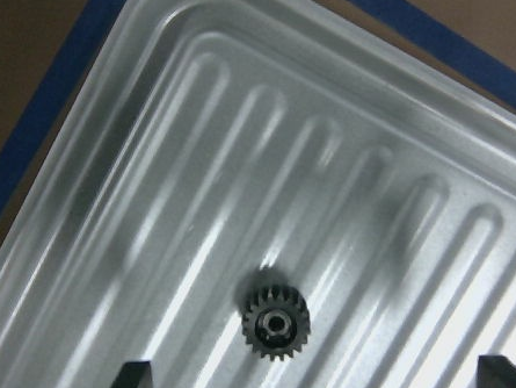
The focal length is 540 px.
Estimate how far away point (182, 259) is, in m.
0.172
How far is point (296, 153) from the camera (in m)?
0.170
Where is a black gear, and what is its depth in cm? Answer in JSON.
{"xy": [275, 315], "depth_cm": 16.7}
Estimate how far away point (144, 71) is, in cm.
16.5
